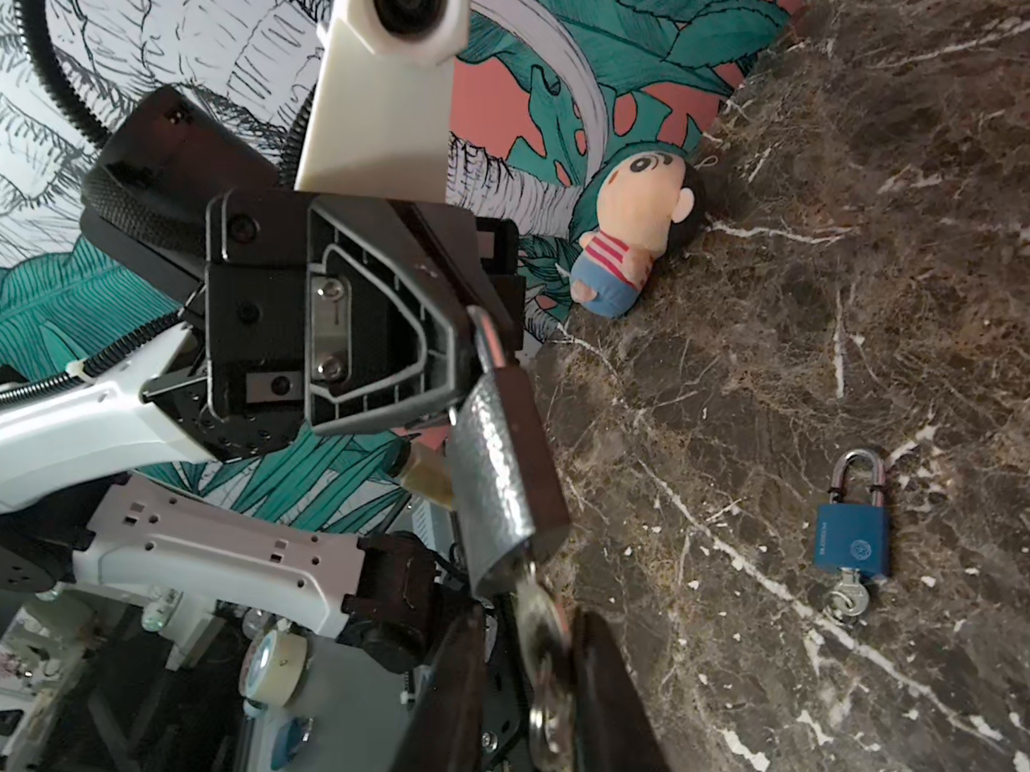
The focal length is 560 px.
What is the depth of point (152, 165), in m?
0.214
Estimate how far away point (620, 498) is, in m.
0.492
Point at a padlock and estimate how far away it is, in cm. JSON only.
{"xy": [848, 545], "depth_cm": 31.8}
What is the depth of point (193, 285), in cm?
24.7
